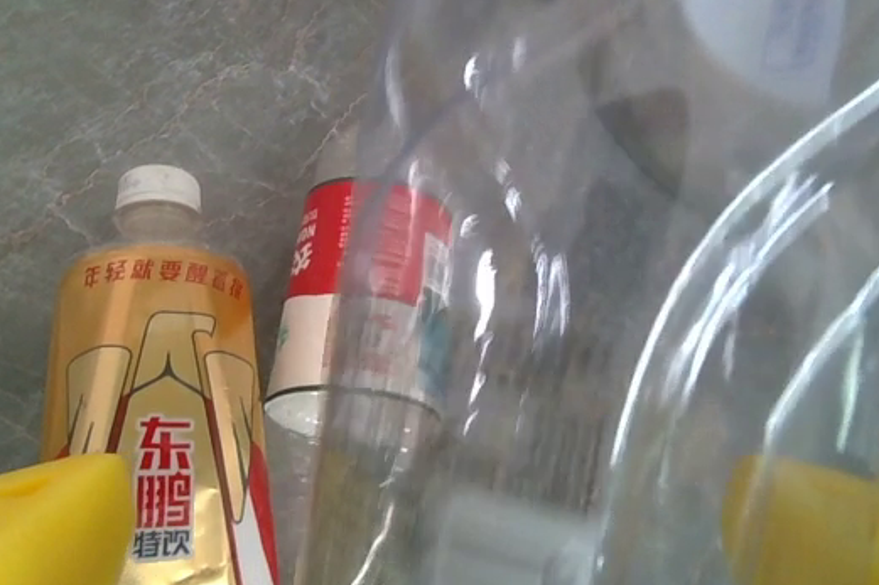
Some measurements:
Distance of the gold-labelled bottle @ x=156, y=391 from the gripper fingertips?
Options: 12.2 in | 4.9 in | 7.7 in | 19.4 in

4.9 in

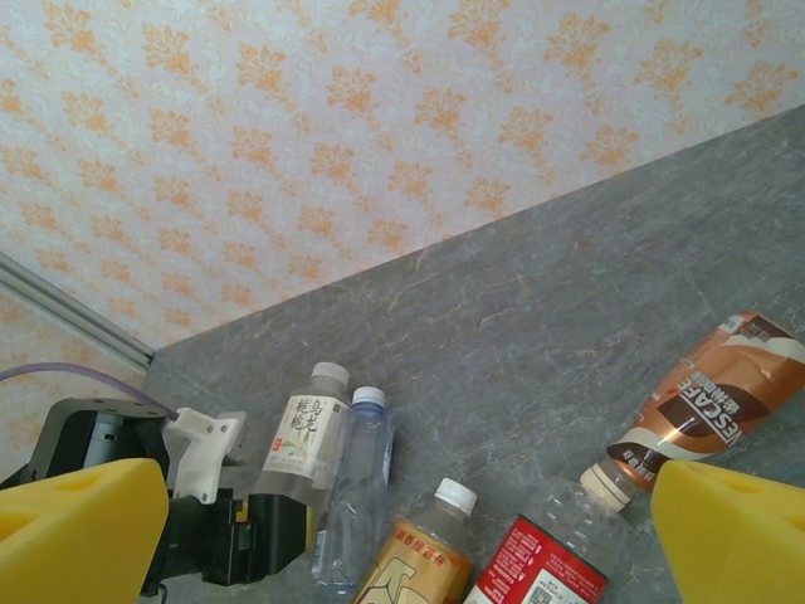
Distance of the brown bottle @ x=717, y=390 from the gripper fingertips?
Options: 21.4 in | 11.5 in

11.5 in

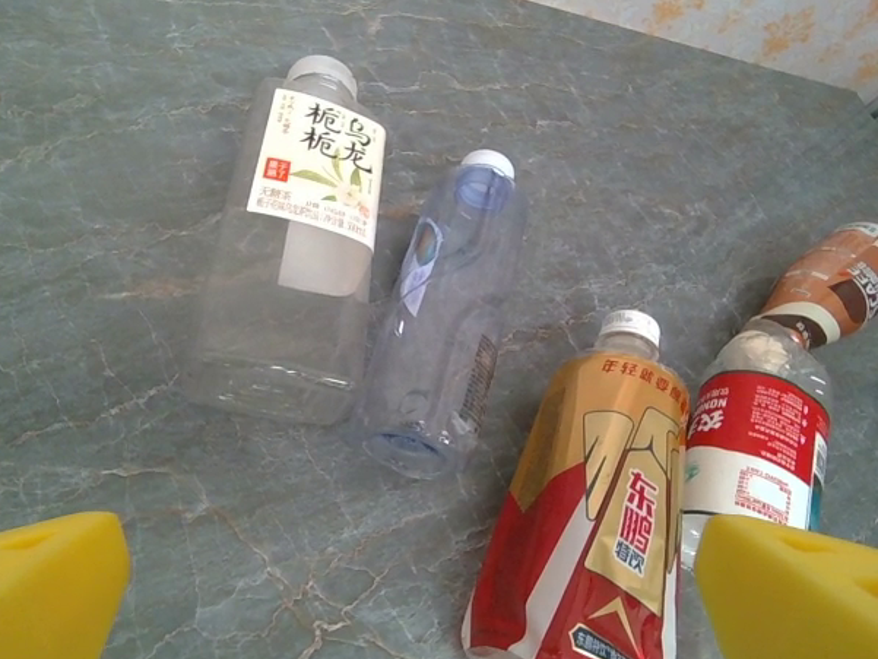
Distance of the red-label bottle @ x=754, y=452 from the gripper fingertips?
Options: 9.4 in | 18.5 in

9.4 in

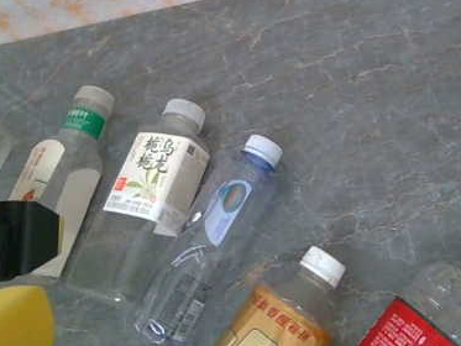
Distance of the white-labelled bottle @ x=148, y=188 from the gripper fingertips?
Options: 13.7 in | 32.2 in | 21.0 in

13.7 in

